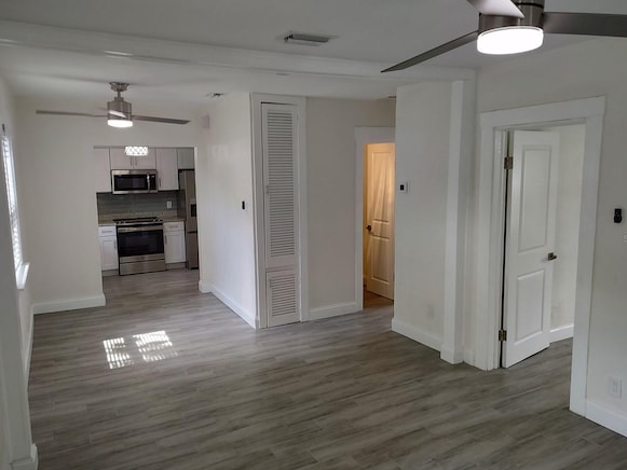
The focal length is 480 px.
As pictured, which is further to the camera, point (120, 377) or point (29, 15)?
point (120, 377)

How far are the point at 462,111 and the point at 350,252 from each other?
89.7 inches

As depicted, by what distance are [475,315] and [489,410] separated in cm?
90

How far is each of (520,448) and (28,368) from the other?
3.94 meters

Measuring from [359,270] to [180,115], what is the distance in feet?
10.0

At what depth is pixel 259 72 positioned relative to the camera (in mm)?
3723

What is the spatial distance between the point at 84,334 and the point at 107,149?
3.66 m

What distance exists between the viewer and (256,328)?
5.20 m

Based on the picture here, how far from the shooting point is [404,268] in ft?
15.9

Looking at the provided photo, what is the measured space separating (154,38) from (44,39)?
1.89 feet

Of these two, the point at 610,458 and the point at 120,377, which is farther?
the point at 120,377

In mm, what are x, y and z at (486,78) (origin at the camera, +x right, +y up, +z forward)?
(1371, 1246, 3816)

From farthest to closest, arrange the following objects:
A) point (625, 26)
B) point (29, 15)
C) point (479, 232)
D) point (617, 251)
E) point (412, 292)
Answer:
point (412, 292), point (479, 232), point (617, 251), point (29, 15), point (625, 26)

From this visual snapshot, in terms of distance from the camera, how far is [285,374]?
4.07 m

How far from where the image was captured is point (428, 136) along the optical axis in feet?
14.2

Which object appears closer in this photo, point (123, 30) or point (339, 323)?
point (123, 30)

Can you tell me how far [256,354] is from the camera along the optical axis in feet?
14.8

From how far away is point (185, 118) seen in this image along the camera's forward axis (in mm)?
6309

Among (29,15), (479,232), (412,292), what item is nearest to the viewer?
(29,15)

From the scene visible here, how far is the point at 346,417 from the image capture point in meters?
3.34

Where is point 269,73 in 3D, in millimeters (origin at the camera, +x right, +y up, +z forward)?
(-331, 1210, 3626)

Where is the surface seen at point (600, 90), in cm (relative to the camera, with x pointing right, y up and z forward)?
(180, 91, 301)

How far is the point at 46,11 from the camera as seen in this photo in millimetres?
2379
